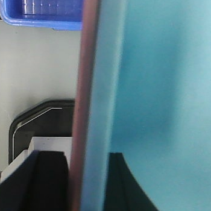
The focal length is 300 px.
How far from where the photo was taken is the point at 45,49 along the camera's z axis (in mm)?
953

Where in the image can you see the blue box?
(43,21)

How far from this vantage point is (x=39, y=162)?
0.340 feet

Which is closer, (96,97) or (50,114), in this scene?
(96,97)

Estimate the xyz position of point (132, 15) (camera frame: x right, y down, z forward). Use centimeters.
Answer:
(1.4, -4.7, 15.9)

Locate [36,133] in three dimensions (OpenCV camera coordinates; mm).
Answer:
(-225, 92, 953)

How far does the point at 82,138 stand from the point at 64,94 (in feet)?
3.336

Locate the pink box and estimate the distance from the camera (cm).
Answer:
[84,97], 8.8 cm

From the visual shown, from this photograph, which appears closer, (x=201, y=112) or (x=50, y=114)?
(x=201, y=112)

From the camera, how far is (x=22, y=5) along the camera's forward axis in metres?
0.674

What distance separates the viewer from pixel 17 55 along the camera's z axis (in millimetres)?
919

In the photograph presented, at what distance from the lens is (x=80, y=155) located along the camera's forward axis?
0.293ft

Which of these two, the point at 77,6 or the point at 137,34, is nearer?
the point at 137,34

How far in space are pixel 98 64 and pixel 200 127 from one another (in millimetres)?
109

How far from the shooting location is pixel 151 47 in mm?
156

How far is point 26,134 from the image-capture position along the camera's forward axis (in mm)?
874

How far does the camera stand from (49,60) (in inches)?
38.48
